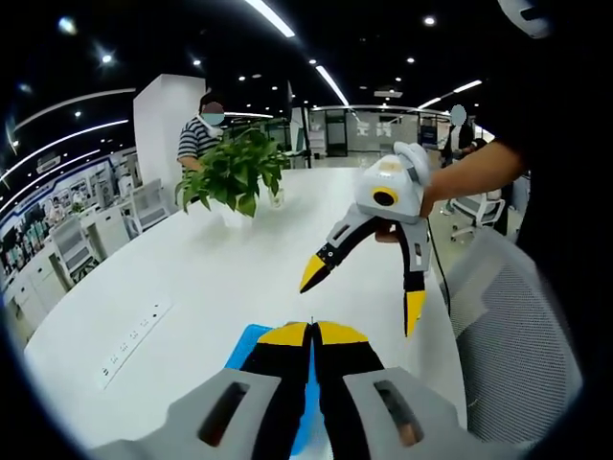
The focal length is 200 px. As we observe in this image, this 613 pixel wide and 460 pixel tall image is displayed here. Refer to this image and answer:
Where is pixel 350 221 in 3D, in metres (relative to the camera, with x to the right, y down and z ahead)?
(0.050, -0.011, 0.255)

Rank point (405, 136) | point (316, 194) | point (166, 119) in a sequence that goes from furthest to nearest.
point (405, 136) → point (166, 119) → point (316, 194)

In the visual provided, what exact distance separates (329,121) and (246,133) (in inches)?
231.88

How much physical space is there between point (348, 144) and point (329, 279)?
6.13 m

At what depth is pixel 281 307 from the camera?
0.36 m

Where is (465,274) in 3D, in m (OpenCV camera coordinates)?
(0.314, 0.089, 0.314)

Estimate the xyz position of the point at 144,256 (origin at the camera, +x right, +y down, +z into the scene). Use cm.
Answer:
(-61.9, 9.6, 55.9)

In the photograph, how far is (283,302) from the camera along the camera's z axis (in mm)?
377

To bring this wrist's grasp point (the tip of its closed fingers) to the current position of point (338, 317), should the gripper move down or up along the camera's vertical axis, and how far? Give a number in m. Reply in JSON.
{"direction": "down", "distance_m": 0.096}

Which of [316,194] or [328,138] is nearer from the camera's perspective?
[316,194]

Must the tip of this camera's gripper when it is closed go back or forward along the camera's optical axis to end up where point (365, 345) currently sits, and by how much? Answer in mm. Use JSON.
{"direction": "back", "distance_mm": 40}

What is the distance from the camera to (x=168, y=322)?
31.3cm

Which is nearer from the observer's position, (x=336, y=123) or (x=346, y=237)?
(x=346, y=237)

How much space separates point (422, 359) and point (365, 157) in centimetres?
611.5

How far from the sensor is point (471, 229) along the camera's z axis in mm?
1796

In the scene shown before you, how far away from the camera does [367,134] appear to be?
553.2 centimetres

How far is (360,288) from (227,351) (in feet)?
0.92

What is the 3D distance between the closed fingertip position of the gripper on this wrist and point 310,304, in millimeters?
266

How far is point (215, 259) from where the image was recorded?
531 mm

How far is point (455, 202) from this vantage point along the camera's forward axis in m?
1.73

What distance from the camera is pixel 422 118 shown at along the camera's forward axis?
476.6 centimetres

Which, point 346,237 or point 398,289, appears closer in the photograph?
point 346,237

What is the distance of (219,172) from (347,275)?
46.8 cm

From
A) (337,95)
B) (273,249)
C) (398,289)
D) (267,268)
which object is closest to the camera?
(398,289)

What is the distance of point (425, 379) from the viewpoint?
0.19 metres

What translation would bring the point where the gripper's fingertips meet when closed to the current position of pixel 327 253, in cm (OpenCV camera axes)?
(1.7, -3.0, 13.4)

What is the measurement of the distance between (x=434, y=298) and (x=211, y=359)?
0.42 meters
